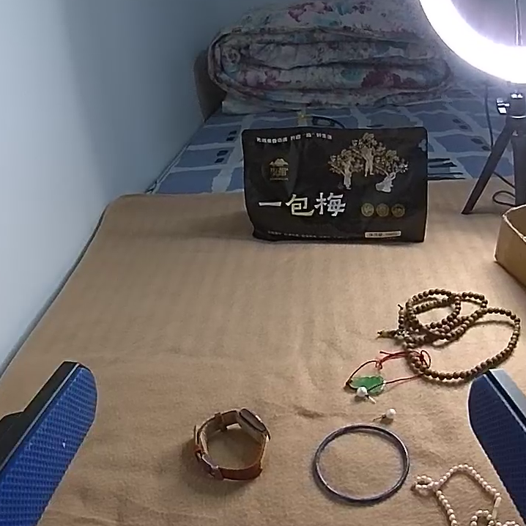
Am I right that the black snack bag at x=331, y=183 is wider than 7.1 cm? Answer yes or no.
Yes

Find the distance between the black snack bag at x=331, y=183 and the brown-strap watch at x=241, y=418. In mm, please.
I'd say 331 mm.

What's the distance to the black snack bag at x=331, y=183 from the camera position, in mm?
That's 570 mm.

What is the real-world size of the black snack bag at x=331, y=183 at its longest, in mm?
It's about 234 mm long.

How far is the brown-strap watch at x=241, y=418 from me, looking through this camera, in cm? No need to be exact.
The depth is 34 cm.

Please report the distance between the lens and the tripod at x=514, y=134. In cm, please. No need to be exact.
About 51 cm from the camera.

